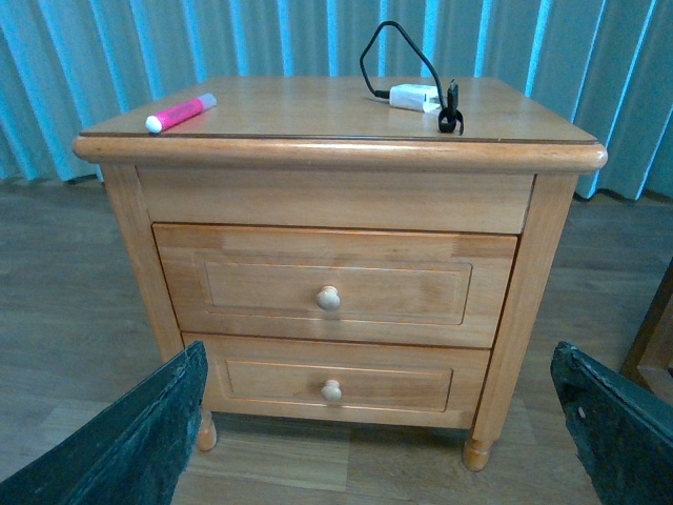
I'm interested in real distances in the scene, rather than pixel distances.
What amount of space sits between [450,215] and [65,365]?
2.651ft

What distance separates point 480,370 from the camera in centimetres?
49.6

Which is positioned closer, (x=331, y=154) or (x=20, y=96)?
(x=331, y=154)

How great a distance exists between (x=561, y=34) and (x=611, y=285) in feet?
2.440

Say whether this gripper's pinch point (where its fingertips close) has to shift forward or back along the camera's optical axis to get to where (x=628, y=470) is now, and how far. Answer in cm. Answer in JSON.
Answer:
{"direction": "back", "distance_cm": 2.3}

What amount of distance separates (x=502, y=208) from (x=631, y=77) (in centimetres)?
128.0

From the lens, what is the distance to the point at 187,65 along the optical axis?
1.331 meters

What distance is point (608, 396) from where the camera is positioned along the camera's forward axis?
0.081 m

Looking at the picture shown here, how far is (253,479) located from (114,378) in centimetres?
35.7

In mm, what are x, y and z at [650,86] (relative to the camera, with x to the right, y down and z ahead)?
(961, -525, 1273)

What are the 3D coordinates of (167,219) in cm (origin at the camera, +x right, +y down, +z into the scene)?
(-17.4, -3.9, 42.7)

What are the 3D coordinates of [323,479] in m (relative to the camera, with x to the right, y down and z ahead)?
(-0.021, 0.328, 0.616)

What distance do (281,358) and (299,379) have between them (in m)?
0.041

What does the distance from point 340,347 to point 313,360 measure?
40mm

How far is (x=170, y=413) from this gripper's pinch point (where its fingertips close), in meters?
0.045

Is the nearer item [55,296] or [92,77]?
[55,296]

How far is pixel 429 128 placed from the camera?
1.259 ft

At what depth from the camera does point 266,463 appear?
0.637 metres

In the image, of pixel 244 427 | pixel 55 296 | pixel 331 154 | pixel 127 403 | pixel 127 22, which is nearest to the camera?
pixel 127 403

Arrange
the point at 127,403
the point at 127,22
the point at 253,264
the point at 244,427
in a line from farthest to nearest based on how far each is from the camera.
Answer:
the point at 127,22, the point at 244,427, the point at 253,264, the point at 127,403

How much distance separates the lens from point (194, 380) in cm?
9.0

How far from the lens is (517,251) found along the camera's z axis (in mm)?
408

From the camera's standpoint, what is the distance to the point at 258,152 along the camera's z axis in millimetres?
368

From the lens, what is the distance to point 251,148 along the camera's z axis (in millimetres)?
368

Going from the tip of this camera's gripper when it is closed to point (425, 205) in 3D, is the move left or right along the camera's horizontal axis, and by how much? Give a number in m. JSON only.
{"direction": "right", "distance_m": 0.074}

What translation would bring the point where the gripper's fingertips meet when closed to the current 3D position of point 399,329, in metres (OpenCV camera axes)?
(0.062, 0.059, 0.372)
